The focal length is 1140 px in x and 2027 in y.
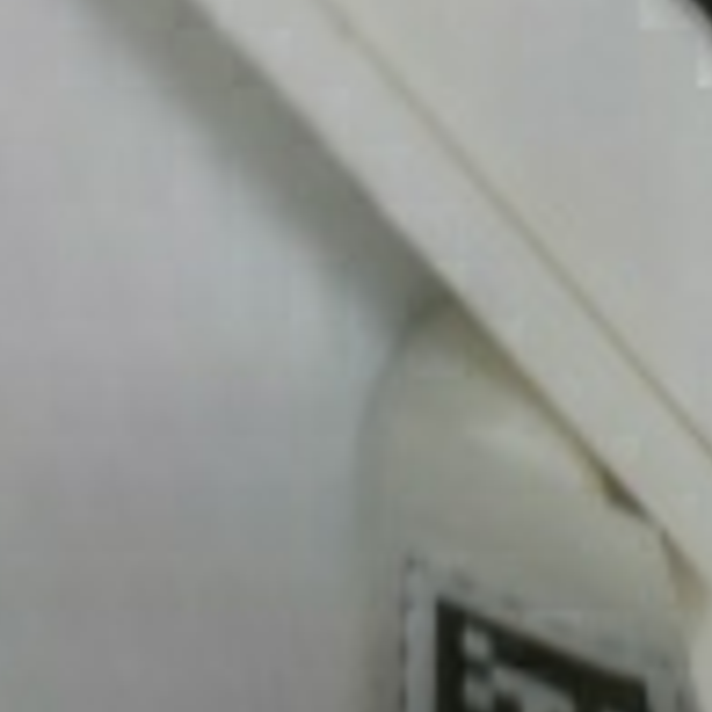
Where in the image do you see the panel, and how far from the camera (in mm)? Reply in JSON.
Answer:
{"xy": [76, 366], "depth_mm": 157}

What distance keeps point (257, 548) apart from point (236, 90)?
3.6cm

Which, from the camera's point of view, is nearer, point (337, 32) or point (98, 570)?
point (337, 32)

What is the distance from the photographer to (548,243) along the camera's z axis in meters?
0.122

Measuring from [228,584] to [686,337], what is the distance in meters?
0.069

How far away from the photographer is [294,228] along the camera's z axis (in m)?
0.151

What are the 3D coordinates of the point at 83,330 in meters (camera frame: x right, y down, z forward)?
(-0.035, -0.002, 0.156)

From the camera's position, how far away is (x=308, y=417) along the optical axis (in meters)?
0.156

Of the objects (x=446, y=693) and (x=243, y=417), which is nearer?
(x=446, y=693)

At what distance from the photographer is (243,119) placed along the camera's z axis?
0.149 m

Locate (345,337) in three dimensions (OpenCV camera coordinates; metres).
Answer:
(-0.001, -0.001, 0.153)

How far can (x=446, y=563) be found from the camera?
0.109 metres

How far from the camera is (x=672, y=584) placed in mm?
118

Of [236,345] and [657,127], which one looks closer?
[657,127]

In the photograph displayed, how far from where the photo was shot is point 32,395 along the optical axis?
159mm

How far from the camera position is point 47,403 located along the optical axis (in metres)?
0.159

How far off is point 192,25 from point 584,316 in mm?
55

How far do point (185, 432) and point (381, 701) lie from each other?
6.9cm
